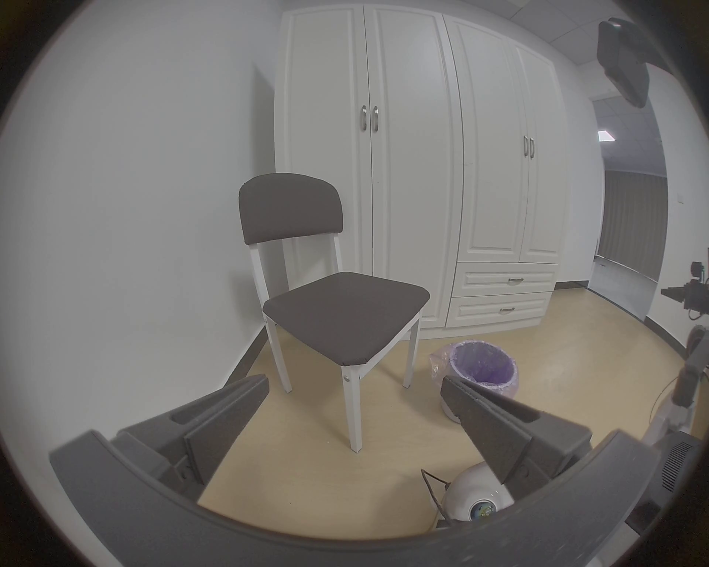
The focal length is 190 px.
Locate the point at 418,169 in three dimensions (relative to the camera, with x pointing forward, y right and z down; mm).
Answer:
(689, 263, -468)

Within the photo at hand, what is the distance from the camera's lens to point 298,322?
0.420m

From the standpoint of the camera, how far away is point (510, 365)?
1.601ft

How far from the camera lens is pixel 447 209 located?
0.747 meters

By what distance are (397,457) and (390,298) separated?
502 millimetres

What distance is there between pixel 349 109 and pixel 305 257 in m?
0.650

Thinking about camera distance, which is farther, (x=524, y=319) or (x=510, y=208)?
(x=524, y=319)

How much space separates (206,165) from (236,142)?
25.9cm

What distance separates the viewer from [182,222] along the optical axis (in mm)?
465

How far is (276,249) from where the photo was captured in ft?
3.064

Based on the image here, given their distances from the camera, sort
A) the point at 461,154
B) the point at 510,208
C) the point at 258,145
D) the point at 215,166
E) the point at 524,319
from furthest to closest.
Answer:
the point at 524,319 > the point at 258,145 > the point at 510,208 > the point at 461,154 > the point at 215,166

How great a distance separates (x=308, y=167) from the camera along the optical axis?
689mm

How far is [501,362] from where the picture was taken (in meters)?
0.529

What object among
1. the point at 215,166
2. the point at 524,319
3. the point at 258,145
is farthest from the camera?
the point at 524,319

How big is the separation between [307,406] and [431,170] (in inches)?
41.82

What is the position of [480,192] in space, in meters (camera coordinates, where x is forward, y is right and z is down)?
(0.711, 0.564, -0.408)

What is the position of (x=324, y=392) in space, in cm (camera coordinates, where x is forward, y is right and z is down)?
(71.3, -11.9, 44.1)

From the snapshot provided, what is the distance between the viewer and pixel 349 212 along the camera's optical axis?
29.92 inches

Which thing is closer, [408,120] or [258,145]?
[408,120]

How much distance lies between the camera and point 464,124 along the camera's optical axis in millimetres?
599

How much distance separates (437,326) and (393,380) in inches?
15.44

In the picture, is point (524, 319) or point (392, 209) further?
point (524, 319)

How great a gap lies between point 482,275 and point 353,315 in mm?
779
